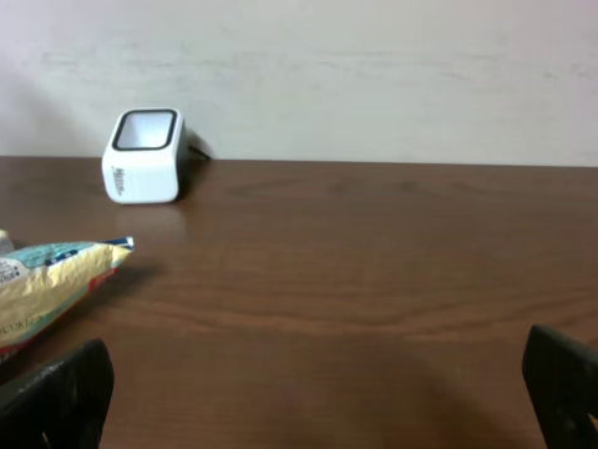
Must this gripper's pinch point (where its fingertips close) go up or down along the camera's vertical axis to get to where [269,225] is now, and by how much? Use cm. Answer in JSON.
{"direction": "up", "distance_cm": 3.4}

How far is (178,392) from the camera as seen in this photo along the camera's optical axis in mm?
274

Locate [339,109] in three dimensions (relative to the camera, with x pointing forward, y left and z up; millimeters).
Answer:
(564, -57, 161)

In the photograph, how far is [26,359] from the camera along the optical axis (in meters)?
0.30

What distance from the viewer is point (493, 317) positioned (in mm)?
323

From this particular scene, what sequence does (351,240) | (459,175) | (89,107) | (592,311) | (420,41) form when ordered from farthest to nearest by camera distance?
(89,107) → (459,175) → (420,41) → (351,240) → (592,311)

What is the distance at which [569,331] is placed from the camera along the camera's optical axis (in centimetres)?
30.7

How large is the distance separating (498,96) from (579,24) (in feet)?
0.39

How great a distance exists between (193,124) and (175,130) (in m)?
0.10

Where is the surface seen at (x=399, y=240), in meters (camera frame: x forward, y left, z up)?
(0.422, -0.105, -0.016)

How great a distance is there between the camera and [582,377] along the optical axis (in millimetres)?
74

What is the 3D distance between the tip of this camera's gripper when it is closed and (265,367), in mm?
207

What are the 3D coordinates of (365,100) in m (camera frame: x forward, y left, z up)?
(0.554, -0.092, 0.171)

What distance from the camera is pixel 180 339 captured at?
313 mm

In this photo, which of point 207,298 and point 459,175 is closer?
point 207,298

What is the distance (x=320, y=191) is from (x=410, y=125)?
0.17 metres

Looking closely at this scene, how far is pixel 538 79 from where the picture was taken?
1.699 ft

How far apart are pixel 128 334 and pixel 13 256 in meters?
0.10

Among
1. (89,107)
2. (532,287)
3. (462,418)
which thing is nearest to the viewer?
(462,418)

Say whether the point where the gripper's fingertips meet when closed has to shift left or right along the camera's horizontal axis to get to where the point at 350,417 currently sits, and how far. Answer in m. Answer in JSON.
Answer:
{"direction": "right", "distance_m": 0.030}

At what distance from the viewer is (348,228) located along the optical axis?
44.2 centimetres

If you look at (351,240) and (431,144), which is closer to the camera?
(351,240)

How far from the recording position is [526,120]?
0.55 meters

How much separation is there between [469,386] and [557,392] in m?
0.21

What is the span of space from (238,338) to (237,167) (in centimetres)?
33.2

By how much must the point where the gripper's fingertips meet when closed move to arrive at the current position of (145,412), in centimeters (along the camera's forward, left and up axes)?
(16.7, 10.1, -8.7)
